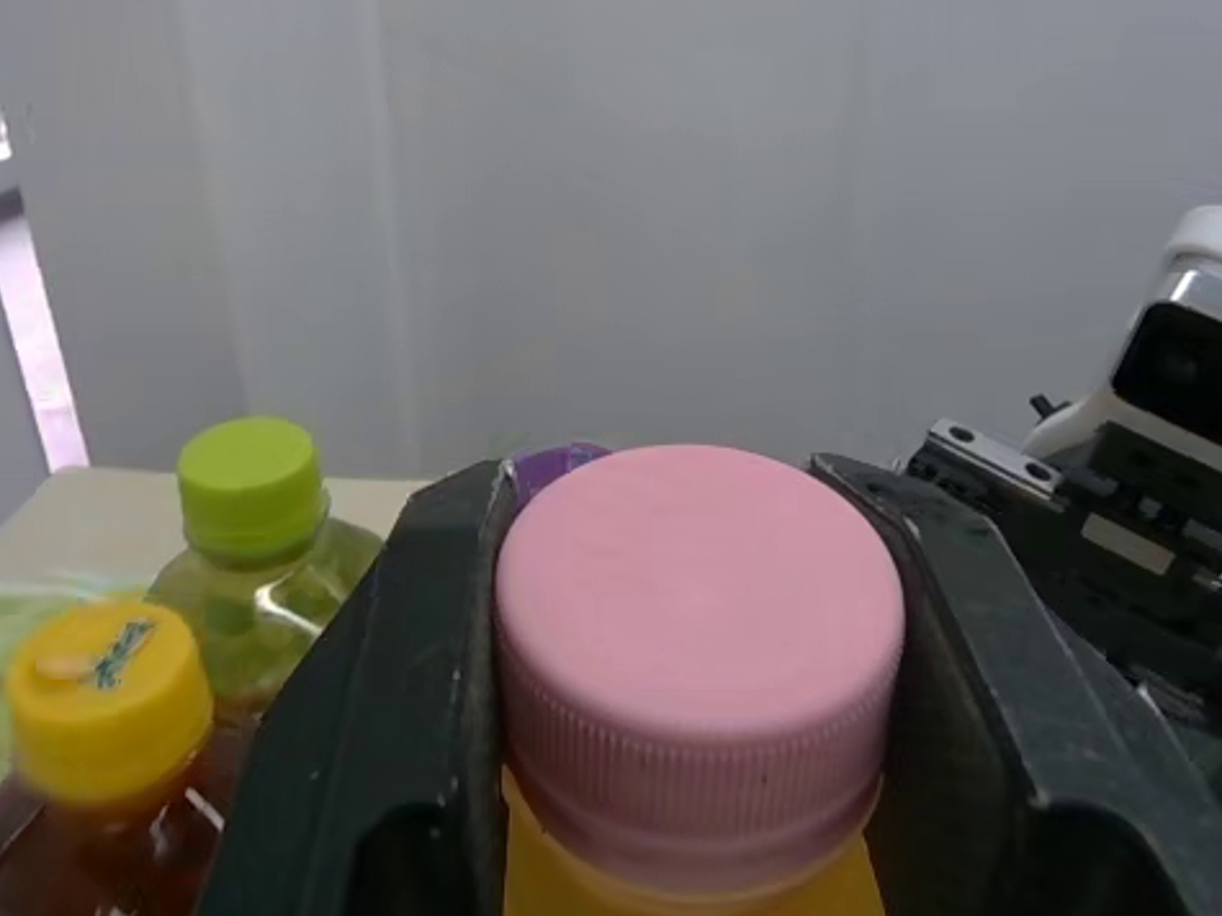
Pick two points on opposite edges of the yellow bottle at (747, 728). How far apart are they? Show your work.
Real size ≈ 2.7 cm
Edge pixels: (506, 730), (884, 727)
Apparent size = √((884 − 506)² + (730 − 727)²) = 378 px
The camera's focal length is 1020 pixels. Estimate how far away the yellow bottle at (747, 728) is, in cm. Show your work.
Depth = focal length × real size ÷ apparent size = 1020 × 2.7 ÷ 378 = 7.3 cm
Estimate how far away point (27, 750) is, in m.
0.156
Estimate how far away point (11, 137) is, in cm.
86.8
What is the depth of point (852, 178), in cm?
90.8
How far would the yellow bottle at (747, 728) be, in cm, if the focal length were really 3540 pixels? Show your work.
Depth = focal length × real size ÷ apparent size = 3540 × 2.7 ÷ 378 = 25.3 cm
